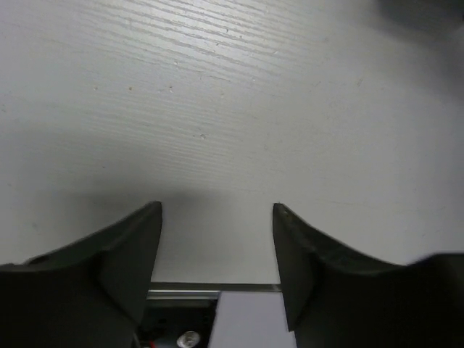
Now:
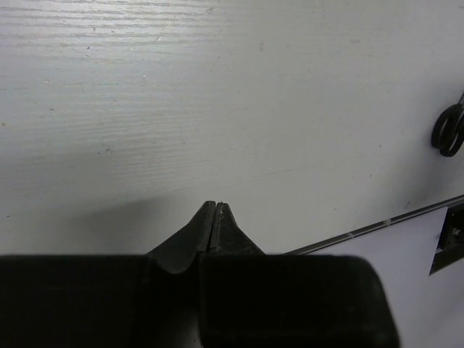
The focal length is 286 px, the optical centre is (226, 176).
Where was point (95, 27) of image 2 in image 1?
[228, 29]
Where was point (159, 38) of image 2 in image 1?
[275, 52]
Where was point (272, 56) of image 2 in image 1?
[366, 94]
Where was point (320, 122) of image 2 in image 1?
[390, 167]
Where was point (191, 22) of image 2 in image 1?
[306, 45]
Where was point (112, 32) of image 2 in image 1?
[240, 37]
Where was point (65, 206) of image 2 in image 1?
[150, 174]
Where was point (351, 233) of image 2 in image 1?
hidden
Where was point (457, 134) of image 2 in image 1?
out of view
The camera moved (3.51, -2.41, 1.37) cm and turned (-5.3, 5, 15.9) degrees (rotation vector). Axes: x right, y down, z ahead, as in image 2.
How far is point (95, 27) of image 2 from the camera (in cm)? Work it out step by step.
Same point in image 1: (228, 29)
Lens distortion: small
Without the rotation = (228, 29) rotated by (5.3, -5, -15.9) degrees = (156, 2)
Disparity in x = 156 − 95 = 61 px
Pixels from centre = 156 − 226 = -70 px
Depth = (focal length × move right − pixels from centre × move ahead) ÷ disparity = (286 × 3.51 − (-70) × 1.37) ÷ 61 = (1003.86 − (-95.9)) ÷ 61 = 1099.76 ÷ 61 = 18.0 cm
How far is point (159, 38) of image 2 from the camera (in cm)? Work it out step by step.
Same point in image 1: (275, 52)
Lens distortion: small
Without the rotation = (275, 52) rotated by (5.3, -5, -15.9) degrees = (211, 15)
Disparity in x = 211 − 159 = 52 px
Pixels from centre = 211 − 226 = -15 px
Depth = (focal length × move right − pixels from centre × move ahead) ÷ disparity = (286 × 3.51 − (-15) × 1.37) ÷ 52 = (1003.86 − (-20.55)) ÷ 52 = 1024.41 ÷ 52 = 19.7 cm
